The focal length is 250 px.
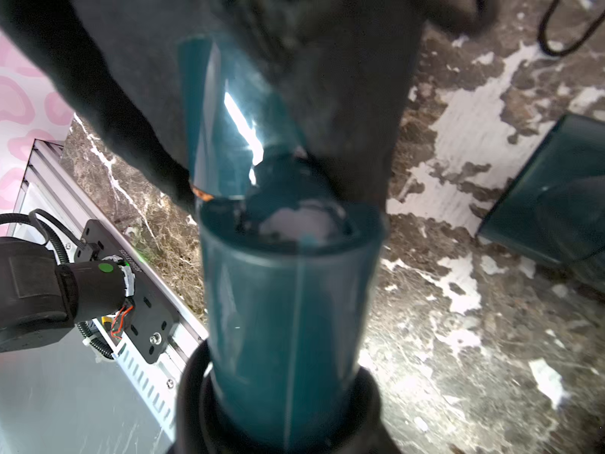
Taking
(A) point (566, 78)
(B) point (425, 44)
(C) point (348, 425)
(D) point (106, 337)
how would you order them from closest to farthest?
(C) point (348, 425) < (A) point (566, 78) < (B) point (425, 44) < (D) point (106, 337)

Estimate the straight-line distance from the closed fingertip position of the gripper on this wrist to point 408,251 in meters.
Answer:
0.144

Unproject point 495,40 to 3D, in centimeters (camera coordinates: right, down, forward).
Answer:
(13.2, -12.0, 18.8)

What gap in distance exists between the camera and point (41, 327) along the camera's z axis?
7.73 inches

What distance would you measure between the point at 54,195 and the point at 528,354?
595mm

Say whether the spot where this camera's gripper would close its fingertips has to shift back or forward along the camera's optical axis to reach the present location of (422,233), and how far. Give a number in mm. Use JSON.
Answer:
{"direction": "forward", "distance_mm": 106}

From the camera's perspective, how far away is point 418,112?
0.203m

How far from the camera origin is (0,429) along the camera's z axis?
41.2cm

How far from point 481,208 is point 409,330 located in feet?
0.316

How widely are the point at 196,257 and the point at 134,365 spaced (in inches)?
6.29

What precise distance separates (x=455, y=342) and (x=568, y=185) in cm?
11.3

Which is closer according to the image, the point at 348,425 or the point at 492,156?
the point at 348,425

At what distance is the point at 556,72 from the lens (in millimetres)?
178

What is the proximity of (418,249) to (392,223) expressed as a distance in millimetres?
25

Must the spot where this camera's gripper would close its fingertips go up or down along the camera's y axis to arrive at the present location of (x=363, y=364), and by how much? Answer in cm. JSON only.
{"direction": "down", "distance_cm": 5.4}

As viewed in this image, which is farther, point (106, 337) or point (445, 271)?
point (106, 337)

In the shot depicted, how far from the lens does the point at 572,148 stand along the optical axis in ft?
0.439

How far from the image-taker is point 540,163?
0.141 meters

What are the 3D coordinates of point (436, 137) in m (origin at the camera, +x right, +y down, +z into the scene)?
(0.098, -0.061, 0.199)

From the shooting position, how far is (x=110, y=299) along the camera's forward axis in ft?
0.881

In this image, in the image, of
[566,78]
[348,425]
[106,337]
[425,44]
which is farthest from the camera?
[106,337]

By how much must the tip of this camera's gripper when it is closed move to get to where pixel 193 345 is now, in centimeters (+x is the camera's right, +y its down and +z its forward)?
(-11.4, 7.3, 17.8)

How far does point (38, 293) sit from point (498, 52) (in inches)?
15.57

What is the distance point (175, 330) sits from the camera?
281mm

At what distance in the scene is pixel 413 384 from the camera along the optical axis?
0.200m

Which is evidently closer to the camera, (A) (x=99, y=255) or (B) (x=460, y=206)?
(B) (x=460, y=206)

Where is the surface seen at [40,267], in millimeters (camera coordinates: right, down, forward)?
(-235, 34, 206)
